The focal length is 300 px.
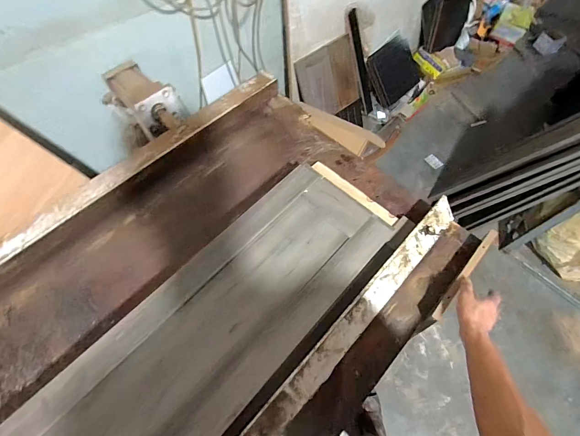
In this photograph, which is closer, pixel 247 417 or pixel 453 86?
pixel 247 417

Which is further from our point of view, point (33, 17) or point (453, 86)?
point (453, 86)

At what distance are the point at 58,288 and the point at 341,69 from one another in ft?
5.270

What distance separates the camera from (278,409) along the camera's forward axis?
0.575 meters

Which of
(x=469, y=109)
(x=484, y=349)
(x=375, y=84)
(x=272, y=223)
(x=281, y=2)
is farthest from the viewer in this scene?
(x=469, y=109)

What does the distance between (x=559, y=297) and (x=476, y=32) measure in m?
1.894

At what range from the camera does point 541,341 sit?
5.139 ft

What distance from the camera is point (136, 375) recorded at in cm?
53.3

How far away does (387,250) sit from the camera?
72.9cm

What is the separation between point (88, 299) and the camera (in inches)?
27.55

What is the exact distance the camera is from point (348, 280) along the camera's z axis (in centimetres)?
62.1

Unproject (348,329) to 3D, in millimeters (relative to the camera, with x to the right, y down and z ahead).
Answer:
(126, 239, 647)

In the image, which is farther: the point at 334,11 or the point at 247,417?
the point at 334,11

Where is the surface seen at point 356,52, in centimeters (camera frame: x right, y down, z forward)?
(37.2, -92.2, 168.0)

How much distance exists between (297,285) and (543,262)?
1.729 m

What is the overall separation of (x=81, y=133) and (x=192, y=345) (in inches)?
37.82

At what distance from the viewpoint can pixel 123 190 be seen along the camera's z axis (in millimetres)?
791

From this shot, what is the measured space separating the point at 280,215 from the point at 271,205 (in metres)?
0.032

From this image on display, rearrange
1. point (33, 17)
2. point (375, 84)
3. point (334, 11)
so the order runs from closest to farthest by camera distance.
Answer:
point (33, 17) → point (334, 11) → point (375, 84)

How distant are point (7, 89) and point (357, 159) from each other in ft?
3.494

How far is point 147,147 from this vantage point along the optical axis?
0.890 m

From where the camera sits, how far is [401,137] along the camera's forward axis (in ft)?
6.786

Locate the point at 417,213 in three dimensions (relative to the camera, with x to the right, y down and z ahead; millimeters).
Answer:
(314, -12, 741)
